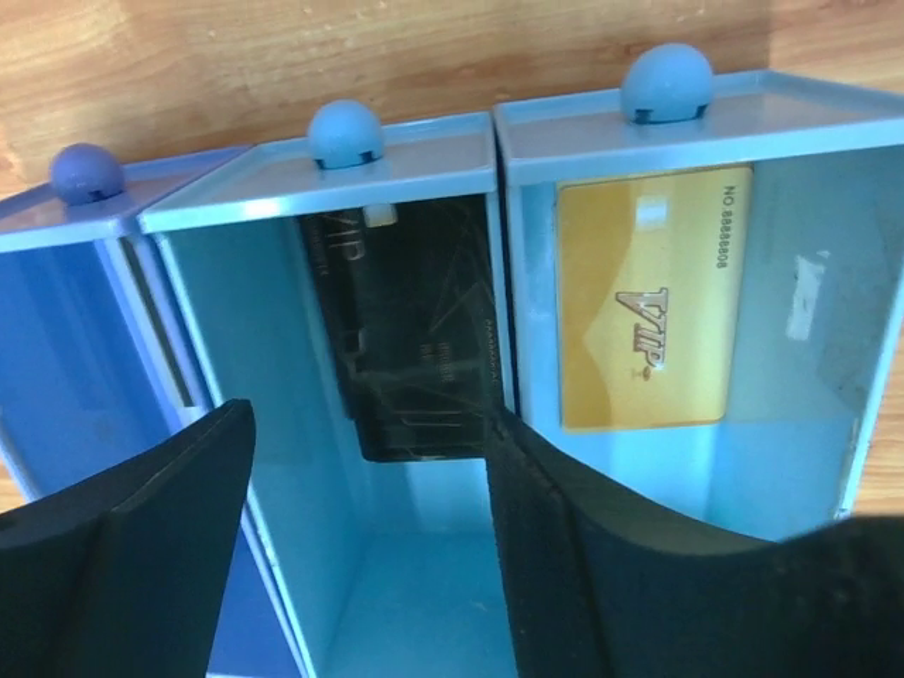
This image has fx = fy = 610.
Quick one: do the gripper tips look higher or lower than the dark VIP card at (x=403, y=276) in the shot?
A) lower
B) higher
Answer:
A) lower
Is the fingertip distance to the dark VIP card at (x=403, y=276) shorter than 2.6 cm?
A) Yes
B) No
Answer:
B) No
